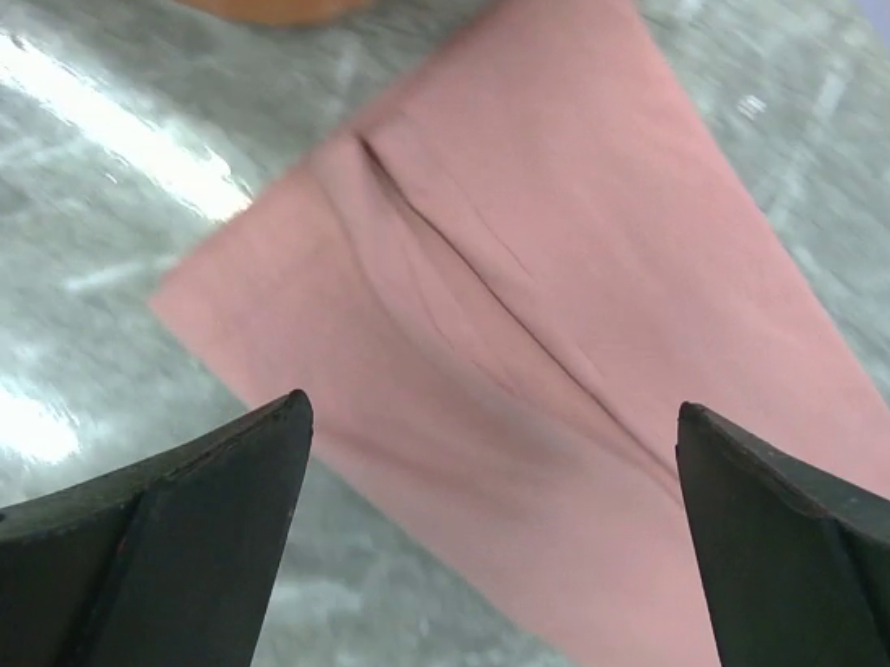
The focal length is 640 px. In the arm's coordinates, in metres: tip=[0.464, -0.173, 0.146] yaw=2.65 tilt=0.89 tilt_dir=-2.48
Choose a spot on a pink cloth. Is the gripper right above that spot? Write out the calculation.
Pink cloth: at (525, 260)
Going straight down, the gripper lands at: (368, 354)
Error right in the image ≈ 0.070 m
Error up in the image ≈ 0.040 m
Image right, in the arm's axes = (cos(yaw), sin(yaw)) = (cos(2.65), sin(2.65)) = (-0.882, 0.472)
Image up, in the arm's axes = (-sin(yaw), cos(yaw)) = (-0.472, -0.882)
Move = error right × image right + error up × image up = 0.070 × (-0.882, 0.472) + 0.040 × (-0.472, -0.882) = (-0.081, -0.002) m
New position = tip + move = (0.464, -0.173) + (-0.081, -0.002) = (0.383, -0.175) m
Length of the move = √((-0.081)² + (-0.002)²) = 0.081 m
Lined up (within 0.02 m)? 0.081 ≥ 0.02, so no
